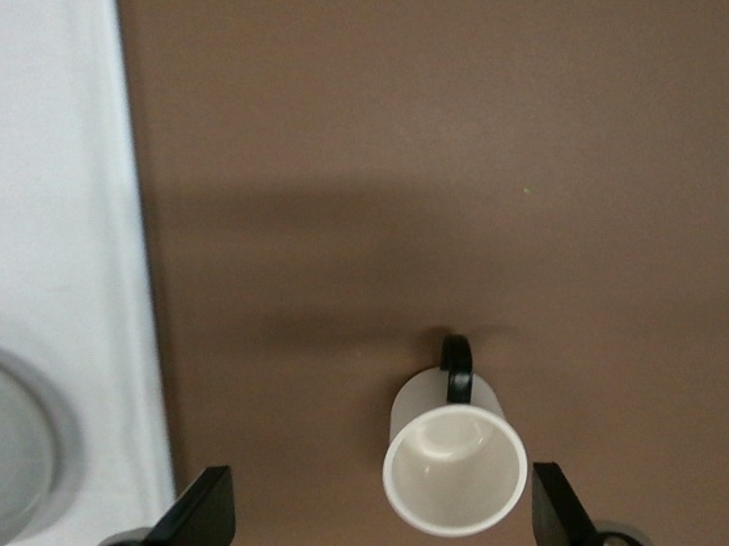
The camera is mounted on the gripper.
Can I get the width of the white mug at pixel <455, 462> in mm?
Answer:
Roughly 89 millimeters
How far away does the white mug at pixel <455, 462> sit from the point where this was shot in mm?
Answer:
Roughly 417 millimeters
